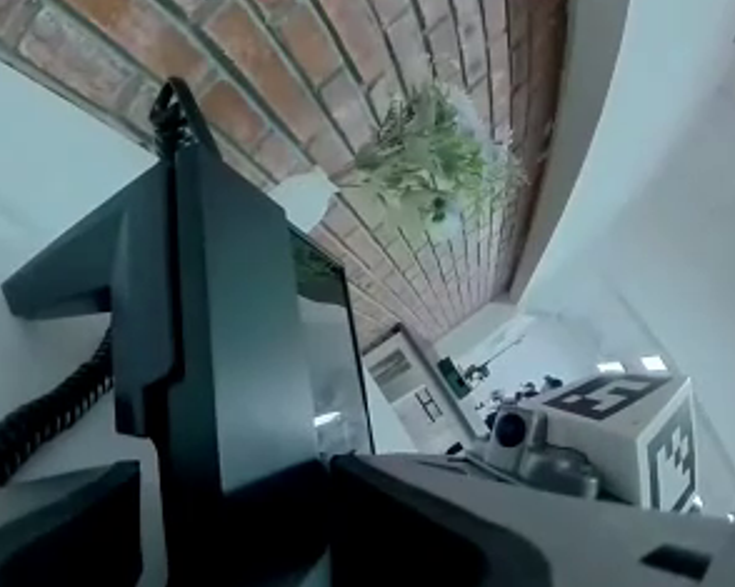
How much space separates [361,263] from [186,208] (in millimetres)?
892

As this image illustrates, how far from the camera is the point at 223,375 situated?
0.071 meters

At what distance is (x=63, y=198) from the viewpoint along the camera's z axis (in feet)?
0.592

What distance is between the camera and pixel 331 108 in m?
0.496

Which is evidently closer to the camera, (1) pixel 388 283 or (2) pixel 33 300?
(2) pixel 33 300

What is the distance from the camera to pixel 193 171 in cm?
7.8

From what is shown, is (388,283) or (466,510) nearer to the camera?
(466,510)

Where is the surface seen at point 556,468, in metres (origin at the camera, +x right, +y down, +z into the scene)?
(0.095, 0.082, 0.181)

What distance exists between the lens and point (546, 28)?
0.664 meters

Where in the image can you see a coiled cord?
[13,438]

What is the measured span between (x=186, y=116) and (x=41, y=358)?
11.3 centimetres

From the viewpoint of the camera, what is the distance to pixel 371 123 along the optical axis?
1.881 feet

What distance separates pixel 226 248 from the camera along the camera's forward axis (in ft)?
0.264

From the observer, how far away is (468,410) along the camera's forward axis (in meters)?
1.790

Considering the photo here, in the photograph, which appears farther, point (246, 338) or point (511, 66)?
point (511, 66)

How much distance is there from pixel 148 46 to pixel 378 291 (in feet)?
3.316

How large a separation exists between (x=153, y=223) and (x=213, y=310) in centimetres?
2.9

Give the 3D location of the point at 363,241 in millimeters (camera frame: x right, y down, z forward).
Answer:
(-6, -120, 884)
